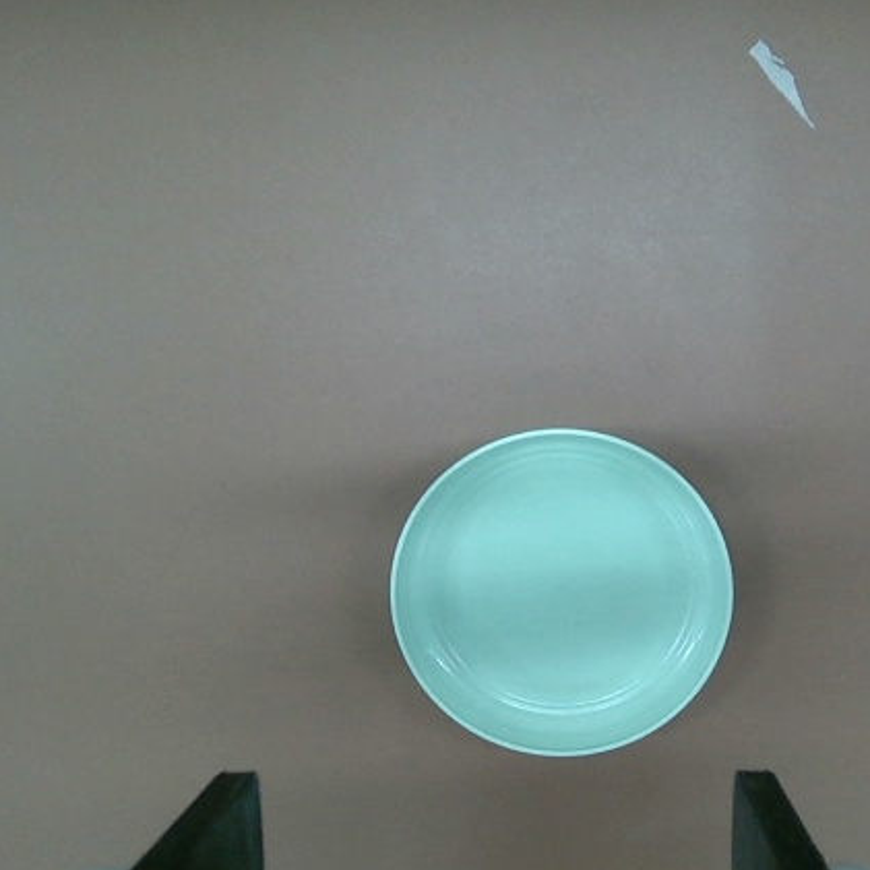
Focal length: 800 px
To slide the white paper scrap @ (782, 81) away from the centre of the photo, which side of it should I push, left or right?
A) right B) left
B
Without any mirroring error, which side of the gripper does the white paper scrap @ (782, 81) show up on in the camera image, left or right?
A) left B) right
B
